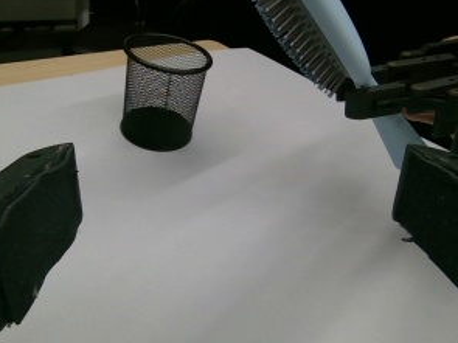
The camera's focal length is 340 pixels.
the on-screen vertical direction for getting the hairbrush to the cup is down
The side of the image the cup must move toward to reach the hairbrush is the right.
the depth move for the cup to reach the hairbrush, relative to the camera, is closer
